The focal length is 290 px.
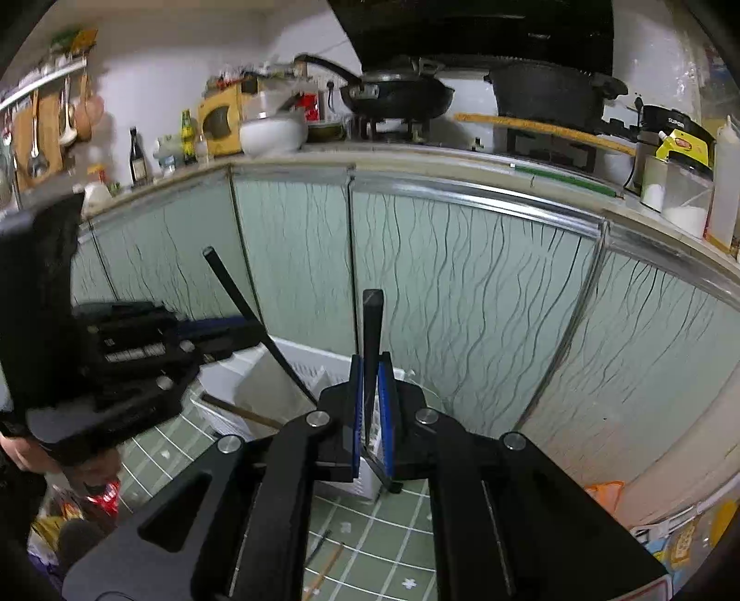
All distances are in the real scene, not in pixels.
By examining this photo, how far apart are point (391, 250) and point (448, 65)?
744 mm

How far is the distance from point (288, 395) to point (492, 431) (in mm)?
538

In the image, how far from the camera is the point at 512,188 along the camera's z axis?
13.73 inches

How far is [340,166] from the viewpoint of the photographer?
50.9 cm

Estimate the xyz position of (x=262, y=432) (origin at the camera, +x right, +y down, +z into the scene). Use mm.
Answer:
(-109, 142, 255)

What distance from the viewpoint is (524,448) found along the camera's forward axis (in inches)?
2.44

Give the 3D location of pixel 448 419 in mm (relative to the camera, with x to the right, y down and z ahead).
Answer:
(25, 38, 78)

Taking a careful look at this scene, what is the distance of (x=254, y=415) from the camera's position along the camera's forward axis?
18.5cm

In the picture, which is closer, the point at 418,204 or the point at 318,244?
the point at 418,204

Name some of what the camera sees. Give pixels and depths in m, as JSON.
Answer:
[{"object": "white bowl", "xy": [273, 132], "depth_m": 0.587}, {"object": "counter", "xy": [416, 157], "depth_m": 0.434}, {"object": "black wok", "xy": [398, 95], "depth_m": 0.556}, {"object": "black pot", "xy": [551, 95], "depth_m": 0.376}]

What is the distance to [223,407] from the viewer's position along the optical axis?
16.7 cm

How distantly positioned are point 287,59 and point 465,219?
1348 mm

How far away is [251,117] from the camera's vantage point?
23.69 inches

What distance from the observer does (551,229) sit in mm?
338

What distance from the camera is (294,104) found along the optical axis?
55.7 centimetres

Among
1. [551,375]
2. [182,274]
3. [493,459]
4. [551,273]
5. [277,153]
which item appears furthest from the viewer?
[182,274]

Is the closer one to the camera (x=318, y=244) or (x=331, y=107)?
(x=318, y=244)

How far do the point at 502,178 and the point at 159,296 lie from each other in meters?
0.856
